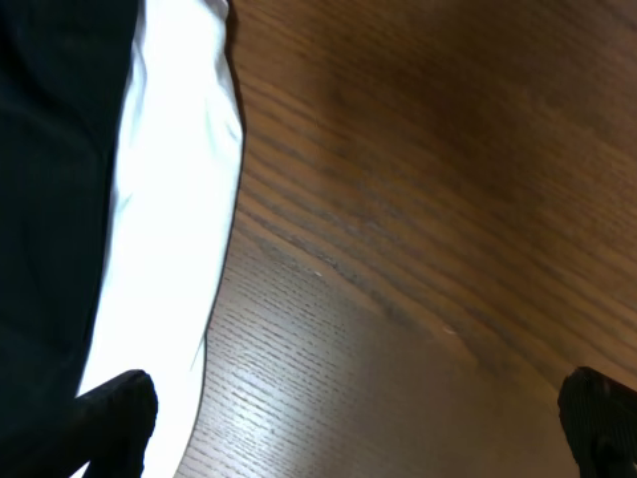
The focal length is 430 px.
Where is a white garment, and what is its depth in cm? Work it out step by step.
Pixel: (178, 159)
Opposite edges: (111, 227), (226, 245)
Size in the image = sqrt((226 - 111)**2 + (245 - 227)**2) = 116 px
True size ~ 5.9 cm
Distance = focal length * true size / size in the image = 430 * 5.9 / 116 = 21.9 cm
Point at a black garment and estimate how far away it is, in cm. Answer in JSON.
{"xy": [31, 55], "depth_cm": 20.1}
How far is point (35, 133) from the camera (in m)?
0.207
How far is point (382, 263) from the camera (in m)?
0.237
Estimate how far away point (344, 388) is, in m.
0.244
